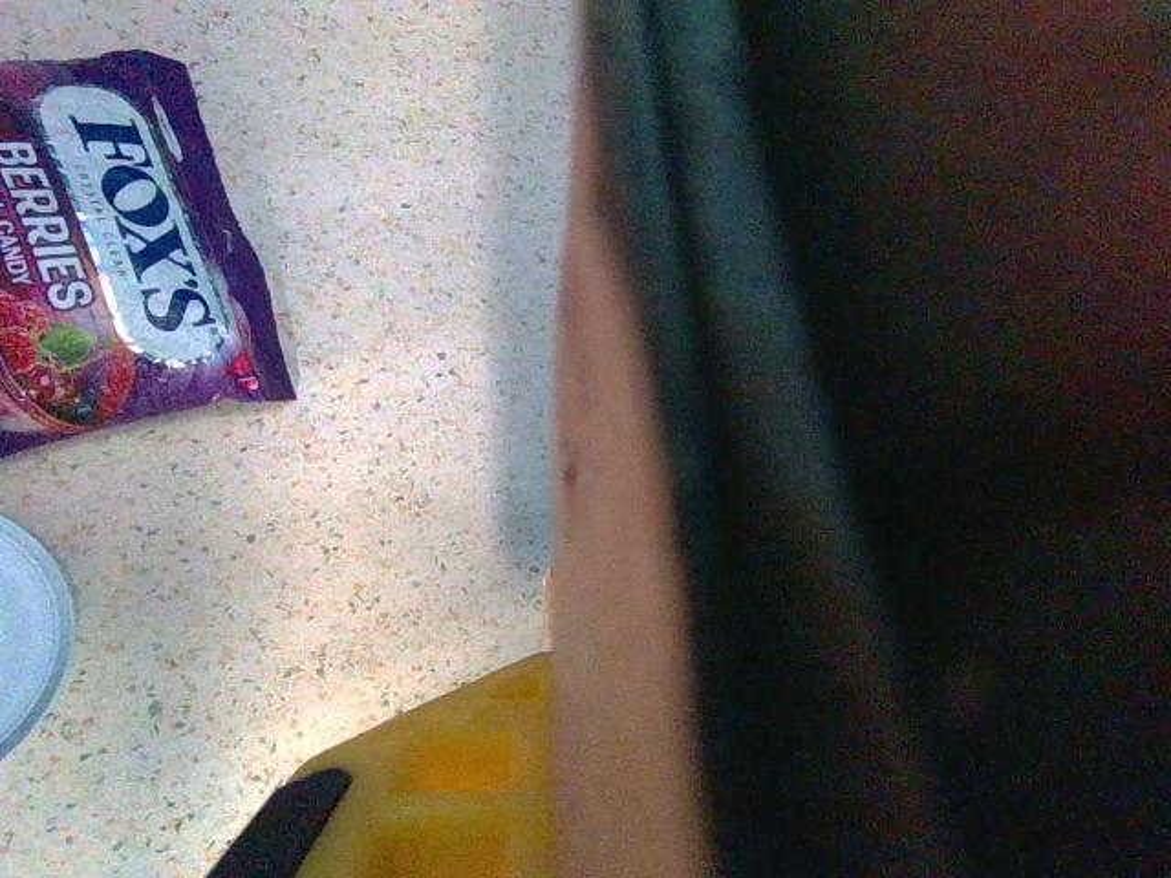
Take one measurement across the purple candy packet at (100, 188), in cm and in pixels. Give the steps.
Real size: about 12.1 cm
Edge pixels: (76, 60), (145, 416)
Size in pixels = sqrt((145 - 76)^2 + (416 - 60)^2) = 363 px
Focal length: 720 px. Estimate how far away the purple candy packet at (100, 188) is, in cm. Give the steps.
Distance = focal length * real size / size in pixels = 720 * 12.1 / 363 = 24.0 cm
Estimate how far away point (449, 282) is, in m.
0.326
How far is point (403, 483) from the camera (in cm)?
29.9
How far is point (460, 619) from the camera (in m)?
0.303
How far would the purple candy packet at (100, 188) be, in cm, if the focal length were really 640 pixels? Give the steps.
Distance = focal length * real size / size in pixels = 640 * 12.1 / 363 = 21.3 cm
